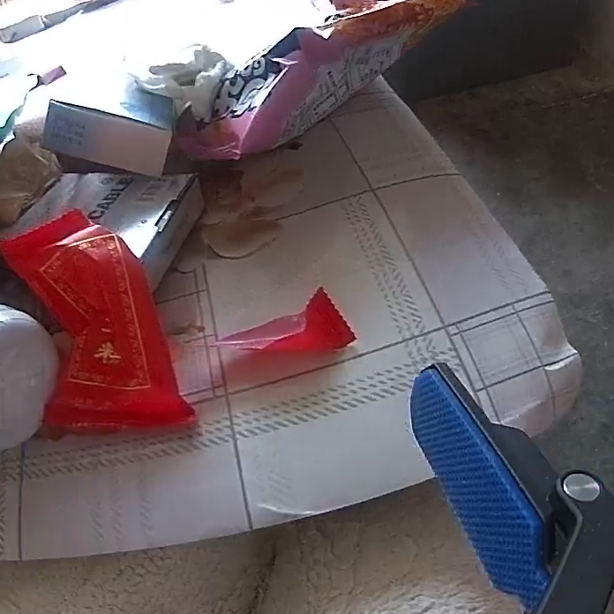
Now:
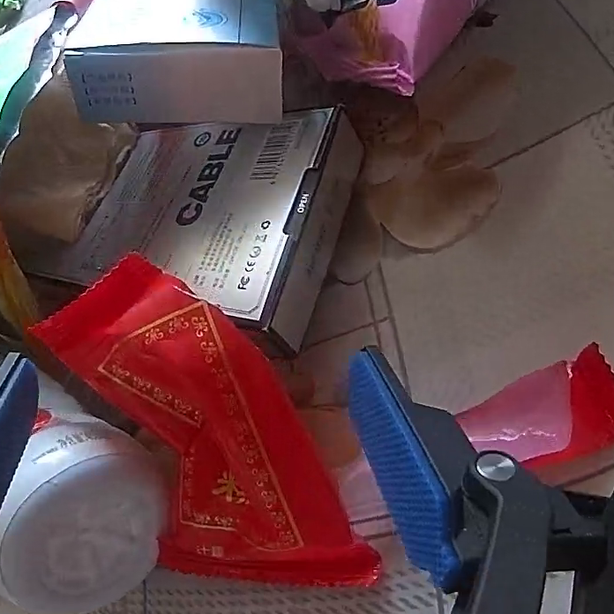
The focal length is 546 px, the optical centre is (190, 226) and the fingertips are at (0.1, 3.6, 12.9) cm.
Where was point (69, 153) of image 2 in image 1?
[13, 174]
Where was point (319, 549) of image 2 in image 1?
[161, 394]
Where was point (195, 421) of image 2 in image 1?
[91, 311]
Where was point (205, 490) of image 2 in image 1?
[90, 355]
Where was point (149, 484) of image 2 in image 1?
[49, 357]
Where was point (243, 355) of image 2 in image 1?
[127, 266]
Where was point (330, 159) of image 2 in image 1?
[185, 199]
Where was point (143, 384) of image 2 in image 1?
[64, 283]
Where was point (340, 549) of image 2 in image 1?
[173, 397]
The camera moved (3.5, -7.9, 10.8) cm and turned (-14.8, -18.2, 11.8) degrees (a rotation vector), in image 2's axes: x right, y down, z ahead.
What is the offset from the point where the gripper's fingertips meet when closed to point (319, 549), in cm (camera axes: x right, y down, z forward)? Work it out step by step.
Same point in image 1: (161, 394)
Lens distortion: too large to triangulate
Depth ≈ 11.8 cm
Right of the camera ≈ 3.3 cm
Down from the camera ≈ 8.2 cm
From the fingertips = (right, down, depth) - fingertips = (3.3, 8.2, 11.8) - (0.1, 3.6, 12.9) = (3.2, 4.6, -1.1) cm
Would closing now pinch that exact spot? no
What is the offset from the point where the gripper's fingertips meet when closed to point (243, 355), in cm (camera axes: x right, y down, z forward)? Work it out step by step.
Same point in image 1: (127, 266)
Lens distortion: small
Corrected for the turn = (127, 266) rotated by (14.8, 18.2, -11.8) degrees = (297, 117)
Disparity in y = 117 - 355 = -238 px
Pixels from centre = 117 - 226 = -109 px
Depth = (focal length * move down - pixels from centre * move ahead) / disparity = (546 * (-7.9) - (-109) * 10.8) / (-238) = (-4313.4 - (-1177.2)) / (-238) = -3136.2 / (-238) = 13.2 cm
Right of the camera = (x - centre x) * depth / focal length = (243 - 190) * 13.2 / 546 = 1.3 cm
Down from the camera = (y - centre y) * depth / focal length = (355 - 226) * 13.2 / 546 = 3.1 cm
From the fingertips = (right, down, depth) - fingertips = (1.3, 3.1, 13.2) - (0.1, 3.6, 12.9) = (1.2, -0.5, 0.3) cm
Would closing now pinch that exact spot? yes
